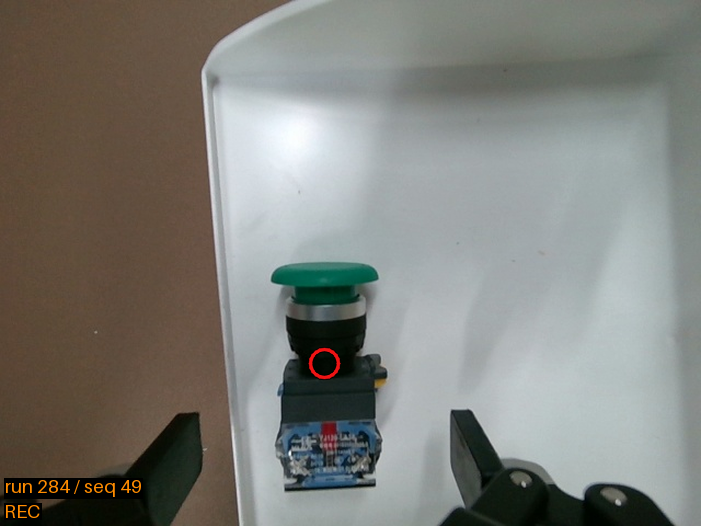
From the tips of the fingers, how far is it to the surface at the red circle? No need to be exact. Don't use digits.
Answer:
Three centimetres.
